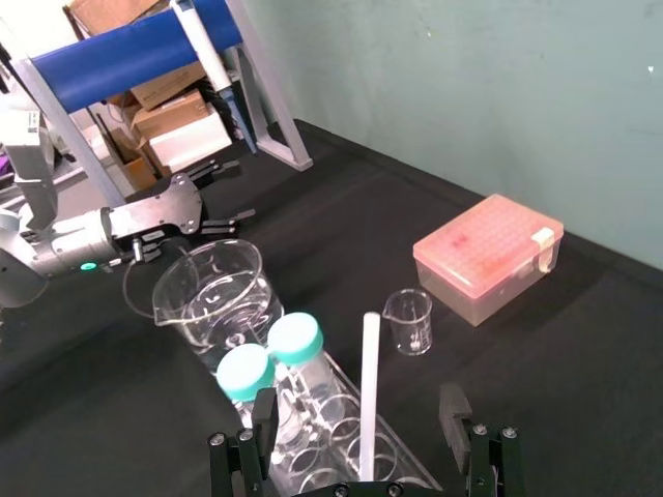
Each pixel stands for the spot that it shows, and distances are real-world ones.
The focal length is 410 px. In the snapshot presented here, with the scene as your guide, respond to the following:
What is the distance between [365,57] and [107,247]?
0.822m

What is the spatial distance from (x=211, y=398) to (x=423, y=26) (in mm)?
774

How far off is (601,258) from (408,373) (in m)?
0.223

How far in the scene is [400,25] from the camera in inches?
33.36

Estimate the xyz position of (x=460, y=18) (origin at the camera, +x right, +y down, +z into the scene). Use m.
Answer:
(0.222, -0.422, 0.719)

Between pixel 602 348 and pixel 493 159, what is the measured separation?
592mm

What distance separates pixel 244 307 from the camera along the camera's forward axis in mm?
322

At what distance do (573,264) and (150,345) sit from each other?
457mm

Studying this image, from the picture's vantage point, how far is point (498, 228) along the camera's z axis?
387 mm

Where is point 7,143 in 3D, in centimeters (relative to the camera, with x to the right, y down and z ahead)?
(-24.3, -8.3, 29.9)

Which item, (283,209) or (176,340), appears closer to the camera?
(176,340)

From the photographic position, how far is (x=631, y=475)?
10.36 inches

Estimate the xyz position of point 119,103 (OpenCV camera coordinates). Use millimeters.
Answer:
(-1024, -722, 1917)

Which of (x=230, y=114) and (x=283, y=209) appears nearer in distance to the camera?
(x=283, y=209)

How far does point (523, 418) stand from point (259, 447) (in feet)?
0.784

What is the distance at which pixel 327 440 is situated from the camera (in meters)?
0.293

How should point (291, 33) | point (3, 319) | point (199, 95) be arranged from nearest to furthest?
1. point (3, 319)
2. point (291, 33)
3. point (199, 95)

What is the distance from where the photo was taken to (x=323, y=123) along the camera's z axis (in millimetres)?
1384

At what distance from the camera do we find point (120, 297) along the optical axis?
1.780 ft

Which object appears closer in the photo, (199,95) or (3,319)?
(3,319)

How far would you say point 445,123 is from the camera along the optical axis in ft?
2.952

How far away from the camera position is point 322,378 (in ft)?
0.924

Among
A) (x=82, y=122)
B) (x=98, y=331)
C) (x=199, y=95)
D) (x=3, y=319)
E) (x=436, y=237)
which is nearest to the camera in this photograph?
(x=436, y=237)
